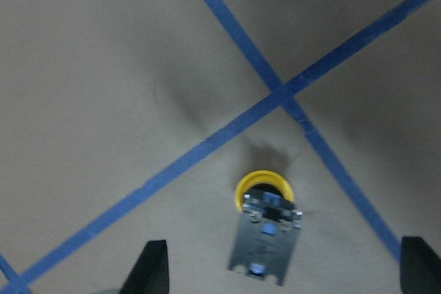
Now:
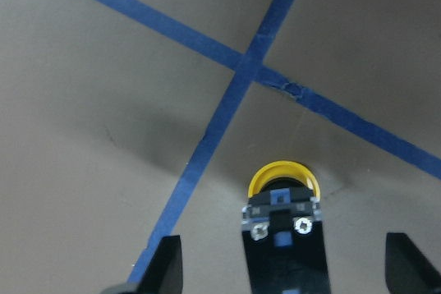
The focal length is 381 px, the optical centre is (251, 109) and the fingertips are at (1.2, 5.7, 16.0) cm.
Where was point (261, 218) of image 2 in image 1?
[257, 208]
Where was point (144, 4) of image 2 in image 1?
[230, 12]
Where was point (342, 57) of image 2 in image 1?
[353, 120]
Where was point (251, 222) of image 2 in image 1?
[250, 207]
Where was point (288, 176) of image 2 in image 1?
[275, 187]
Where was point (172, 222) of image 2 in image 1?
[170, 178]
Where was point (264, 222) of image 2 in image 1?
[259, 212]
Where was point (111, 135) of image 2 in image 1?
[155, 92]
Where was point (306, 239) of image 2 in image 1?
[285, 236]
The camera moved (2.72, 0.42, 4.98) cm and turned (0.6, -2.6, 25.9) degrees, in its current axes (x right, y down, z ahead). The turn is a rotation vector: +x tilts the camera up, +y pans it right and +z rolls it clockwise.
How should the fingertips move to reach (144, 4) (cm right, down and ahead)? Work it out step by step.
In image 1: (230, 12)
Lens distortion: small
Without the rotation = (230, 12) rotated by (-0.6, 2.6, -25.9) degrees = (208, 31)
Parallax in x = 208 − 144 = 64 px
Pixels from centre = 208 − 251 = -43 px
Depth = (focal length × move right − pixels from centre × move ahead) / parallax = (381 × 2.72 − (-43) × 4.98) / 64 = (1036.32 − (-214.14)) / 64 = 1250.46 / 64 = 19.5 cm
Right of the camera = (x − centre x) × depth / focal length = (144 − 251) × 19.5 / 381 = -5.5 cm
Down from the camera = (y − centre y) × depth / focal length = (4 − 109) × 19.5 / 381 = -5.4 cm
From the fingertips = (right, down, depth) − fingertips = (-5.5, -5.4, 19.5) − (1.2, 5.7, 16.0) = (-6.7, -11.1, 3.5) cm
Between the fingers? no
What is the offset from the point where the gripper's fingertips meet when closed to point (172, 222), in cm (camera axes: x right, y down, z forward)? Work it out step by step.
In image 1: (170, 178)
Lens distortion: small
Without the rotation = (170, 178) rotated by (-0.6, 2.6, -25.9) degrees = (226, 206)
Parallax in x = 226 − 172 = 54 px
Pixels from centre = 226 − 251 = -25 px
Depth = (focal length × move right − pixels from centre × move ahead) / parallax = (381 × 2.72 − (-25) × 4.98) / 54 = (1036.32 − (-124.5)) / 54 = 1160.82 / 54 = 21.5 cm
Right of the camera = (x − centre x) × depth / focal length = (172 − 251) × 21.5 / 381 = -4.5 cm
Down from the camera = (y − centre y) × depth / focal length = (222 − 109) × 21.5 / 381 = 6.4 cm
From the fingertips = (right, down, depth) − fingertips = (-4.5, 6.4, 21.5) − (1.2, 5.7, 16.0) = (-5.7, 0.7, 5.5) cm
Between the fingers? no
